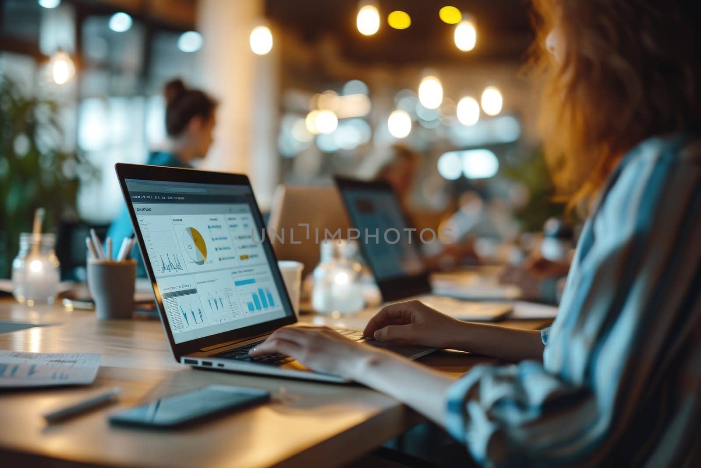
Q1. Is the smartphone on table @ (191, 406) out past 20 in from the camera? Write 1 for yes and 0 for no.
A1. 1

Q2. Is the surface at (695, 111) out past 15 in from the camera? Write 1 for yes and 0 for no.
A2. 1

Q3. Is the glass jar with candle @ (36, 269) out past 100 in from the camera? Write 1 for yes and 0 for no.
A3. 0

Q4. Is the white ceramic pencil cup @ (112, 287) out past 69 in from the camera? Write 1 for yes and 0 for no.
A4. 0

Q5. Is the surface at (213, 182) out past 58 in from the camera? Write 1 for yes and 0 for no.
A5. 0

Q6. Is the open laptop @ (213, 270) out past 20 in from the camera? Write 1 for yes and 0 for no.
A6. 1

